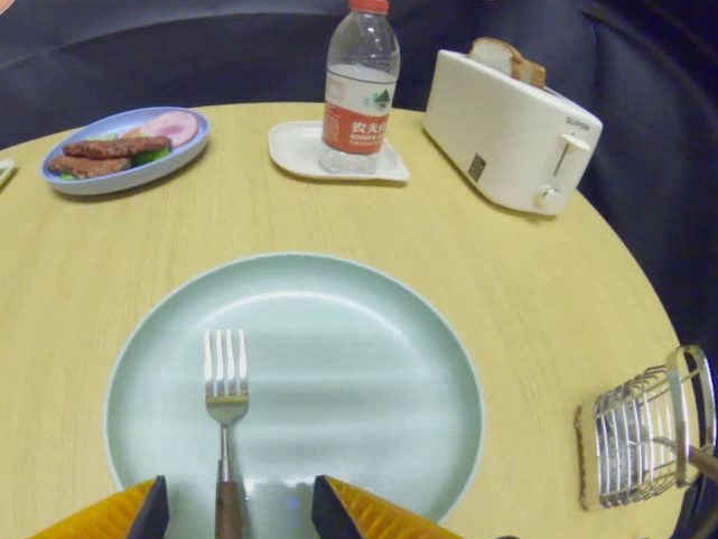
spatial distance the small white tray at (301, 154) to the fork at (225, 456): 35.5 centimetres
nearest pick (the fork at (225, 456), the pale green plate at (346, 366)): the fork
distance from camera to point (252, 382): 18.8 centimetres
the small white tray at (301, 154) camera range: 39.1 centimetres
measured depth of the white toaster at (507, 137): 31.9 centimetres
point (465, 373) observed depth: 20.4 centimetres
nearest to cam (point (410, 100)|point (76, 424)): point (76, 424)
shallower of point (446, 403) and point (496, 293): point (446, 403)
